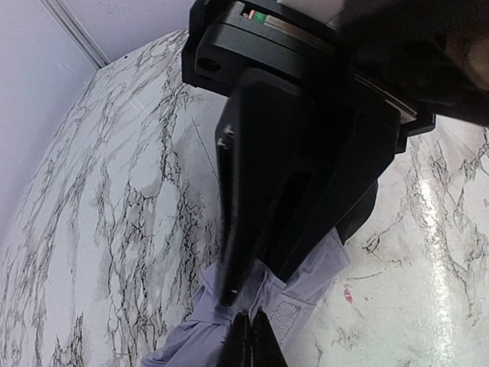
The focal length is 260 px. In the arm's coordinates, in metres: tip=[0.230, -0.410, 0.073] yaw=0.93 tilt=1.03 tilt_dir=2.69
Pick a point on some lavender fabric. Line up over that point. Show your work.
Lavender fabric: at (192, 345)
Where the gripper would land: (284, 326)
Offset right in the picture ≈ -0.024 m
Offset up in the picture ≈ -0.010 m
Picture right, in the arm's axes = (cos(yaw), sin(yaw)) = (cos(0.93), sin(0.93)) = (0.598, 0.802)
Picture up, in the arm's axes = (-sin(yaw), cos(yaw)) = (-0.802, 0.598)
Move = offset right × picture right + offset up × picture up = -0.024 × (0.598, 0.802) + (-0.010) × (-0.802, 0.598) = (-0.006, -0.025) m
Target = tip + move = (0.230, -0.410) + (-0.006, -0.025) = (0.224, -0.435) m
Distance to move = √((-0.006)² + (-0.025)²) = 0.026 m
Already lined up (within 0.02 m)? 0.026 ≥ 0.02, so no
